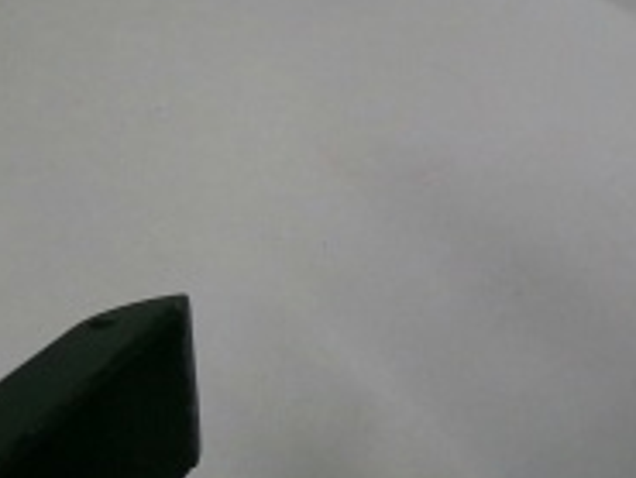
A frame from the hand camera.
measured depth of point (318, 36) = 7.8 inches
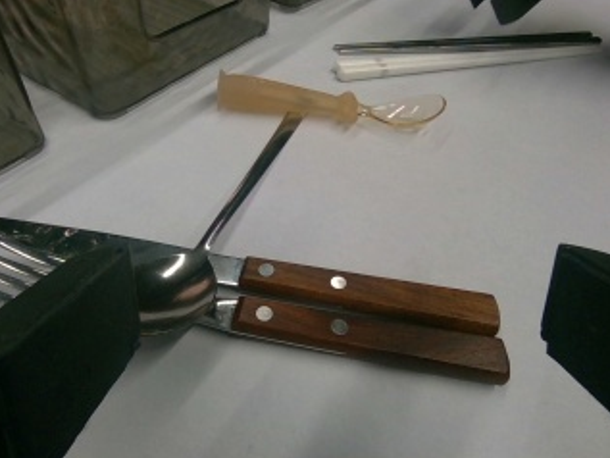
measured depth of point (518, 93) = 11.5 inches
